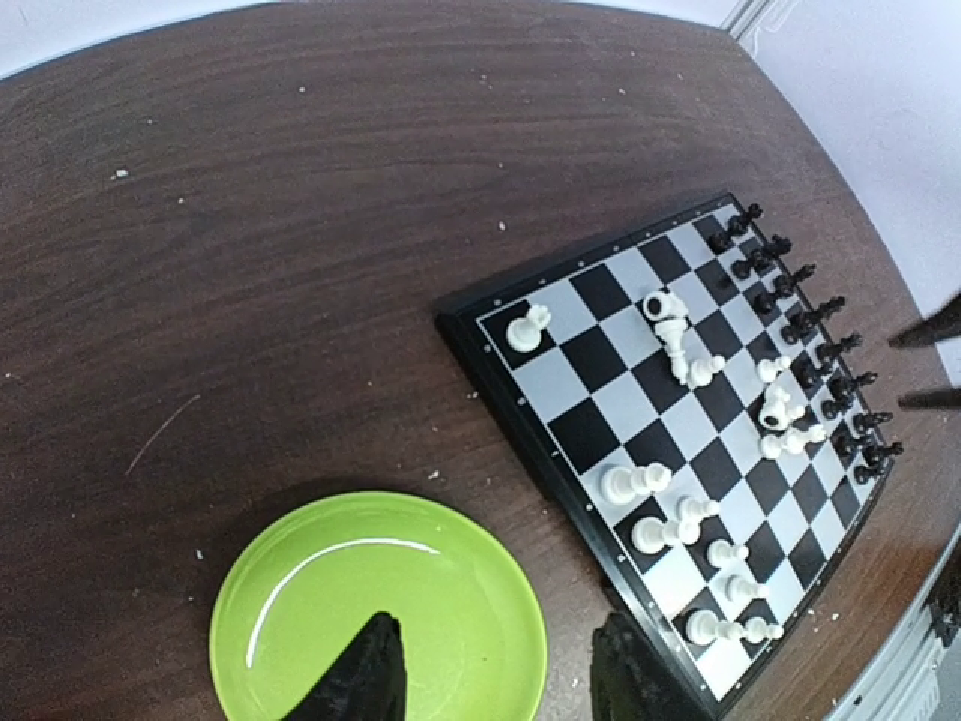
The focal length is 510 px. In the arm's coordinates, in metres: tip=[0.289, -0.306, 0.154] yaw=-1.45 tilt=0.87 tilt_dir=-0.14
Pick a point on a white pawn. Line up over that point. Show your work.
White pawn: at (526, 329)
Going straight down, the gripper lands at: (409, 602)
Offset right in the picture ≈ 0.050 m
Offset up in the picture ≈ 0.137 m
Picture right, in the arm's axes = (cos(yaw), sin(yaw)) = (cos(-1.45), sin(-1.45)) = (0.121, -0.993)
Picture up, in the arm's axes = (-sin(yaw), cos(yaw)) = (0.993, 0.121)
Move = offset right × picture right + offset up × picture up = 0.050 × (0.121, -0.993) + 0.137 × (0.993, 0.121) = (0.142, -0.033) m
Goal = tip + move = (0.289, -0.306) + (0.142, -0.033) = (0.431, -0.339) m
Length of the move = √(0.142² + (-0.033)²) = 0.146 m
Already lined up (within 0.02 m)? 0.146 ≥ 0.02, so no
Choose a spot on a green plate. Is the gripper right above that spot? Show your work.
Green plate: at (352, 556)
Going straight down, the gripper lands at: (409, 602)
Offset right in the picture ≈ -0.028 m
Offset up in the picture ≈ 0.019 m
Picture right, in the arm's axes = (cos(yaw), sin(yaw)) = (cos(-1.45), sin(-1.45)) = (0.121, -0.993)
Picture up, in the arm's axes = (-sin(yaw), cos(yaw)) = (0.993, 0.121)
Move = offset right × picture right + offset up × picture up = -0.028 × (0.121, -0.993) + 0.019 × (0.993, 0.121) = (0.015, 0.030) m
Goal = tip + move = (0.289, -0.306) + (0.015, 0.030) = (0.304, -0.276) m
Length of the move = √(0.015² + 0.030²) = 0.034 m
Lined up (within 0.02 m)? 0.034 ≥ 0.02, so no
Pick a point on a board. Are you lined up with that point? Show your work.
Board: at (589, 404)
Going straight down, the gripper lands at: (409, 602)
Offset right in the picture ≈ 0.087 m
Offset up in the picture ≈ 0.101 m
Picture right, in the arm's axes = (cos(yaw), sin(yaw)) = (cos(-1.45), sin(-1.45)) = (0.121, -0.993)
Picture up, in the arm's axes = (-sin(yaw), cos(yaw)) = (0.993, 0.121)
Move = offset right × picture right + offset up × picture up = 0.087 × (0.121, -0.993) + 0.101 × (0.993, 0.121) = (0.111, -0.074) m
Goal = tip + move = (0.289, -0.306) + (0.111, -0.074) = (0.400, -0.380) m
Length of the move = √(0.111² + (-0.074)²) = 0.133 m
Lined up (within 0.02 m)? 0.133 ≥ 0.02, so no
